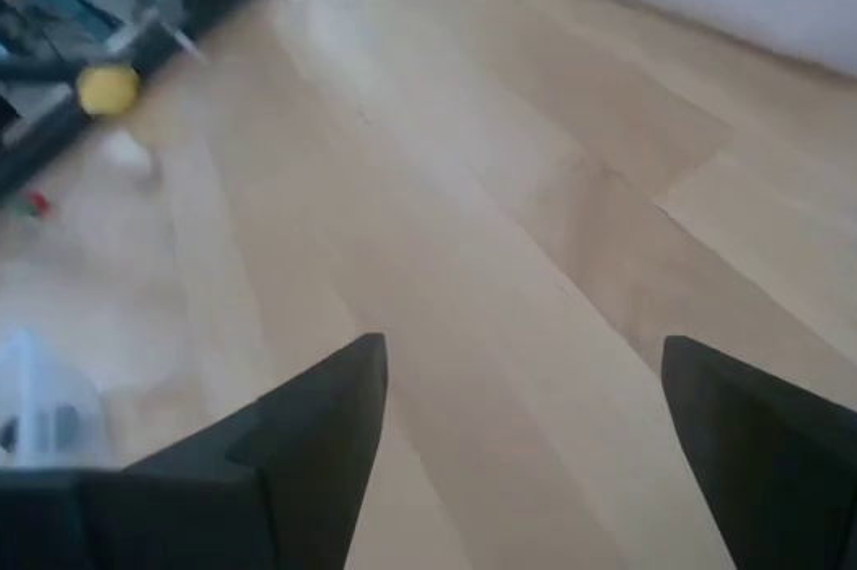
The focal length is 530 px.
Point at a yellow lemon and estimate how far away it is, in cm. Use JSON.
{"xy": [108, 88], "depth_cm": 53.1}
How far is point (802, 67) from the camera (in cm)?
22.4
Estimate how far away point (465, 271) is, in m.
0.251
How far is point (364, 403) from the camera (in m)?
0.088
